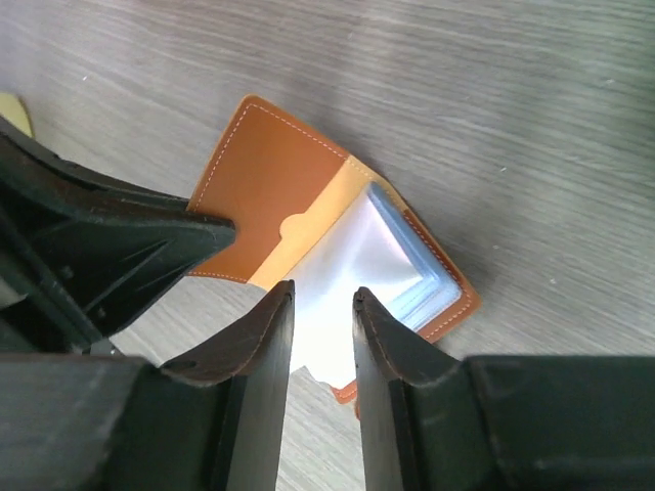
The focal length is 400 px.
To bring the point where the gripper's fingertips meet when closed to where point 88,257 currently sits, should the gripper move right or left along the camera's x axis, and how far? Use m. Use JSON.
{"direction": "left", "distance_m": 0.090}

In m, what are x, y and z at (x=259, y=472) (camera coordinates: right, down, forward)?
(-0.014, 0.047, 0.082)

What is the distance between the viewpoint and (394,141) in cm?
20.1

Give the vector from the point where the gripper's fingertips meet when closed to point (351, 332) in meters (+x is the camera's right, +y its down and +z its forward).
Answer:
(0.014, 0.026, 0.052)

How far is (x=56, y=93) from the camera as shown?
1.199 ft

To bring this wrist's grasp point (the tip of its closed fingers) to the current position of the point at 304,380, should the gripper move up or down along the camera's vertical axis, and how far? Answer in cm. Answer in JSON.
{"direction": "down", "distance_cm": 6.7}

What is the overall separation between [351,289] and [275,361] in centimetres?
9.9

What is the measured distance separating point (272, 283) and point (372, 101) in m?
0.12

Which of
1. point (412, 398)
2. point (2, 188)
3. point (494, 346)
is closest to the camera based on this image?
point (412, 398)

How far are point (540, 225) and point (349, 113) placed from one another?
109 millimetres

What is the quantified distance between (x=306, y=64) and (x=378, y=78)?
46 mm

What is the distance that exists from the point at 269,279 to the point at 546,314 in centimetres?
14.8

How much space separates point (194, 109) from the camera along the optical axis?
0.897 ft

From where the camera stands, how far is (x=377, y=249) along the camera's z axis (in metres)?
0.19

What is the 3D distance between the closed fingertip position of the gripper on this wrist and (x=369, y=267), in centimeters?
4.7

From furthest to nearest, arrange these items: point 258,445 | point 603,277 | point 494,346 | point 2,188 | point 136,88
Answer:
point 136,88
point 494,346
point 603,277
point 2,188
point 258,445

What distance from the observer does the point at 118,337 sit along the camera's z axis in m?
0.37

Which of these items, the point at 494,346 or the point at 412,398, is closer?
the point at 412,398

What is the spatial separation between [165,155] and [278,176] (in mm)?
142

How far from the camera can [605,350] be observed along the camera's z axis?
164 mm

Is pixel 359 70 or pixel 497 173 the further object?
pixel 359 70

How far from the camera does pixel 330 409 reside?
0.807 feet

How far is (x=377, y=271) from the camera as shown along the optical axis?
0.19 m

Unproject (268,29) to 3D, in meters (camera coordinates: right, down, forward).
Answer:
(-0.035, -0.126, 0.233)

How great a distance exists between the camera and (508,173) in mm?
175

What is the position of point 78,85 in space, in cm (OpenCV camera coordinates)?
(-21.8, -13.9, 34.5)

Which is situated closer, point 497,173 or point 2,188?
point 2,188
